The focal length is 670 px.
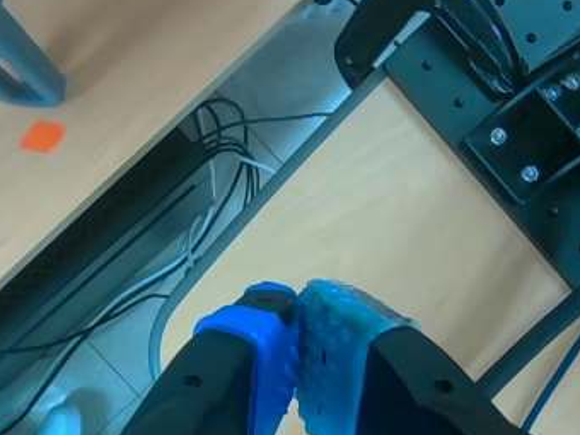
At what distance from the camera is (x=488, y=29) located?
16.25 inches

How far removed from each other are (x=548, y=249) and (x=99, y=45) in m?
0.315

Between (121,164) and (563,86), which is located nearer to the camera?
(563,86)

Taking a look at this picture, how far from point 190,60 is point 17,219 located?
153 mm

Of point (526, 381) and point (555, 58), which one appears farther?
point (526, 381)

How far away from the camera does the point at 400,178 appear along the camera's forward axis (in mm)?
443

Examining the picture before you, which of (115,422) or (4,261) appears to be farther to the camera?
(115,422)

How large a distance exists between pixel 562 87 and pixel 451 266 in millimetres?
123

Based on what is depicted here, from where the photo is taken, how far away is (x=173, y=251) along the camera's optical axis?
108.8 cm

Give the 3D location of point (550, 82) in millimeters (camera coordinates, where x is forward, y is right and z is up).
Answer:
(410, 149, 77)

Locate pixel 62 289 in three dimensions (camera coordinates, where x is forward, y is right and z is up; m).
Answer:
(0.566, -0.198, -0.062)

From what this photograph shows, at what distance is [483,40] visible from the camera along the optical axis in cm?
42.0

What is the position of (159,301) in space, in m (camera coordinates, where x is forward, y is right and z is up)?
(1.099, -0.218, -0.140)

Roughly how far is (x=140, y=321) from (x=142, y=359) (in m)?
0.064

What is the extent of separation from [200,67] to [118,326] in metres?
0.740

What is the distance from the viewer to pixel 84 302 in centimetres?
72.5

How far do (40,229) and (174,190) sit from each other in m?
0.202

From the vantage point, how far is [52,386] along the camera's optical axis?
3.519 feet

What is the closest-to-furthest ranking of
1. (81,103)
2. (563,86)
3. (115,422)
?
(563,86), (81,103), (115,422)

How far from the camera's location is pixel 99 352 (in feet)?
3.562

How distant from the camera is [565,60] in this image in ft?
1.273

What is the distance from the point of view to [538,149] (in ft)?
1.396

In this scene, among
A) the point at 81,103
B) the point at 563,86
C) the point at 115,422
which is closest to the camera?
the point at 563,86
